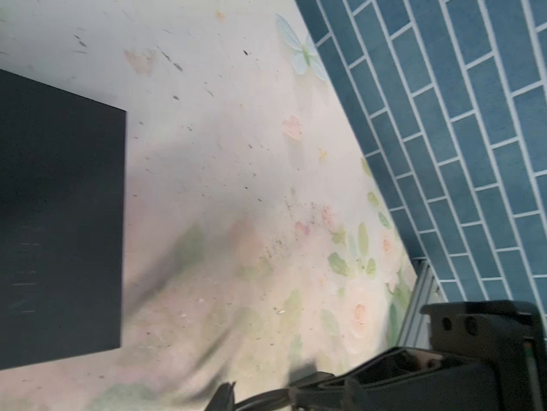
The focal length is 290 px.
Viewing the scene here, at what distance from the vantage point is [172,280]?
0.244m

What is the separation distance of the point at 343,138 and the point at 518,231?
0.351 metres

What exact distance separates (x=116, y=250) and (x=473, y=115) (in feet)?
1.722

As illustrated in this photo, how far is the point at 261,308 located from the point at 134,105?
0.697 ft

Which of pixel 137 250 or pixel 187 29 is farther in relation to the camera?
pixel 187 29

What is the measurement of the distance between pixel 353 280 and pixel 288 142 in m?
0.208

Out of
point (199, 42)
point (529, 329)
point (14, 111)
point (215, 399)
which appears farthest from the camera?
point (199, 42)

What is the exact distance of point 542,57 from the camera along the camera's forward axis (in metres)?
0.388

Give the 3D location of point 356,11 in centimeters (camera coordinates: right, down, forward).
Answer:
(13.8, -29.6, 49.4)

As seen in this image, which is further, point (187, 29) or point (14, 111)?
point (187, 29)

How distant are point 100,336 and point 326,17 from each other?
549mm

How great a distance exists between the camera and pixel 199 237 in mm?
270

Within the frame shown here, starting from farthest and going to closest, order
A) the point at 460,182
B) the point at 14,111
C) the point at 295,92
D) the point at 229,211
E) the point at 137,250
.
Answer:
the point at 460,182 → the point at 295,92 → the point at 229,211 → the point at 137,250 → the point at 14,111

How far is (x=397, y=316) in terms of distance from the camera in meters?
0.485

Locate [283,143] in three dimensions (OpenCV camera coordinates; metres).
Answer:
(0.014, -0.072, 0.378)

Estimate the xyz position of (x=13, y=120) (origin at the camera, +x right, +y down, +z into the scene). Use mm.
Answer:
(-152, -46, 181)

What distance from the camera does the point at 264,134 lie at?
1.171 feet

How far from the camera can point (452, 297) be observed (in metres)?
0.630

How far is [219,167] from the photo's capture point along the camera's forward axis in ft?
0.990

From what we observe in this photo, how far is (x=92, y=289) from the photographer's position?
0.185 m

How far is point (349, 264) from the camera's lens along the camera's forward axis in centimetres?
42.0

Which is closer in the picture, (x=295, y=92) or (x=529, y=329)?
(x=529, y=329)

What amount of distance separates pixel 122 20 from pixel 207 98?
0.089 metres
